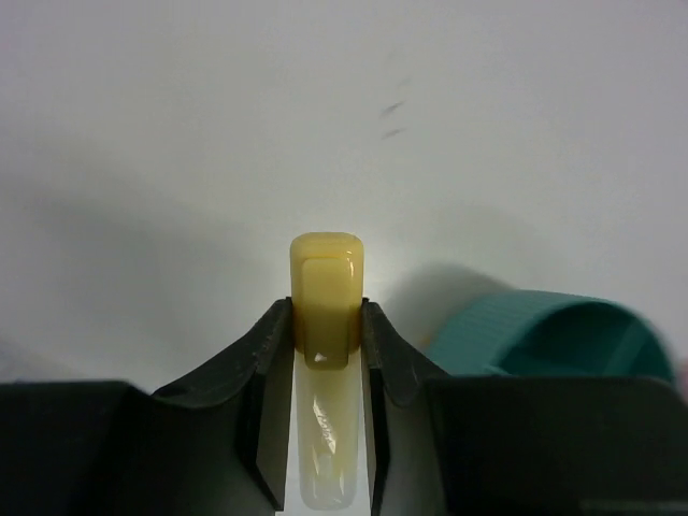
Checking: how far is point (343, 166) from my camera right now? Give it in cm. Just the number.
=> 30.1
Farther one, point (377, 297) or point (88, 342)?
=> point (377, 297)
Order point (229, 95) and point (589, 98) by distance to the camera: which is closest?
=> point (229, 95)
